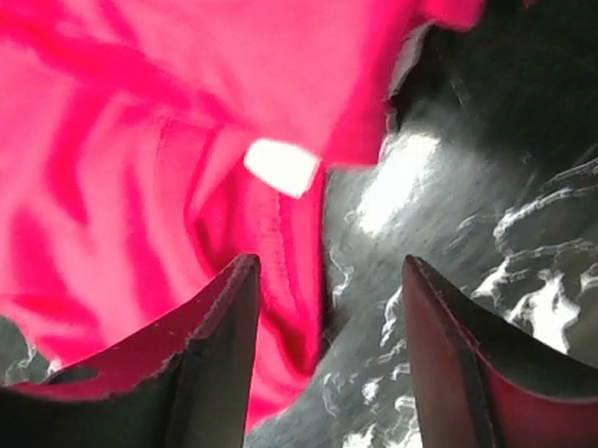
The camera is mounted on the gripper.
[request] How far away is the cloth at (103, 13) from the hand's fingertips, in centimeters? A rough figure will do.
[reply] Distance is 12 cm.
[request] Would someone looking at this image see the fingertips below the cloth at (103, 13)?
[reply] Yes.
